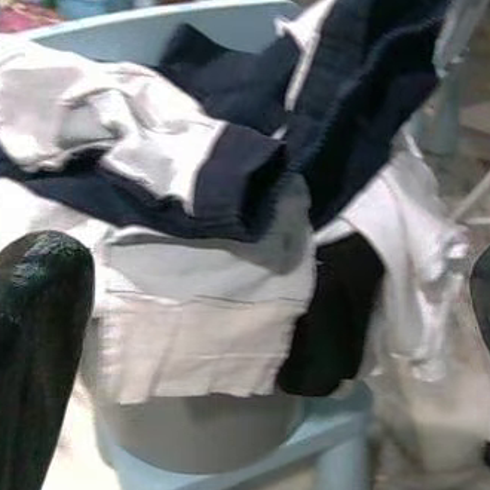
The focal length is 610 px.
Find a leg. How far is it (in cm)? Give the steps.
Position in the image: (343, 483)
Edge pixels: (317, 485), (368, 485)
Size in pixels = 368 - 317 = 51 px
Actual size ≈ 6.8 cm
Distance from the camera = focal length × actual size / size in pixels = 610 × 6.8 / 51 = 81.3 cm
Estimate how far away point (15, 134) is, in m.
0.439
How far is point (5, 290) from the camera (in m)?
0.075
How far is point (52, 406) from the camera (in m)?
0.084
